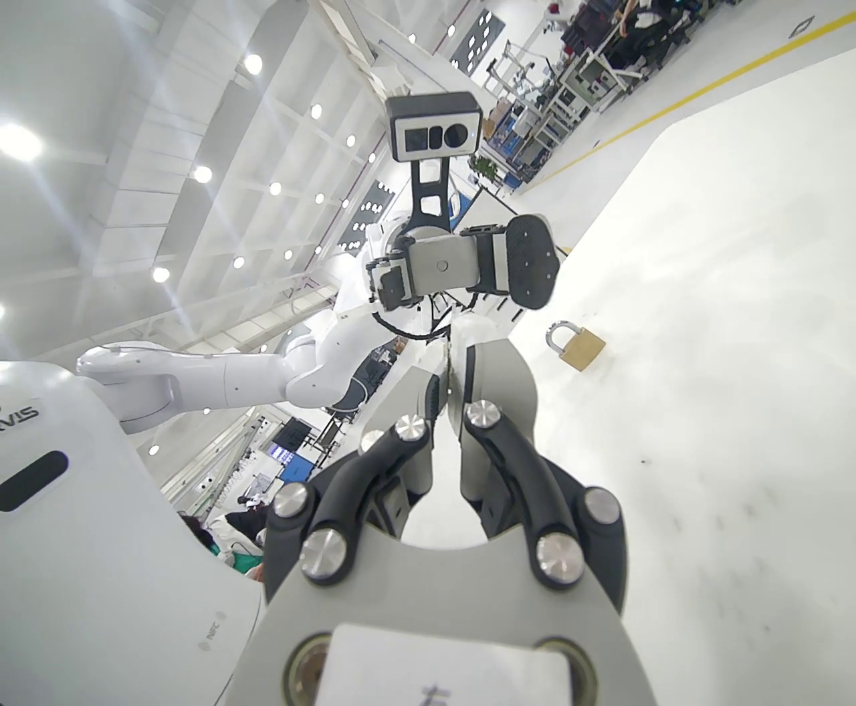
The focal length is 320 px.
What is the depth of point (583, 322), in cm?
42.4
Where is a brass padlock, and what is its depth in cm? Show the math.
Location: (584, 346)
Endpoints: (562, 359), (582, 328)
Span in pixels = √((582 - 562)² + (359 - 328)²) = 37 px
Real span ≈ 4.1 cm
Distance from the camera = focal length × real span / span in pixels = 320 × 4.1 / 37 = 35.5 cm
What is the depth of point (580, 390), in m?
0.34
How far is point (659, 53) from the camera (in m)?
3.15
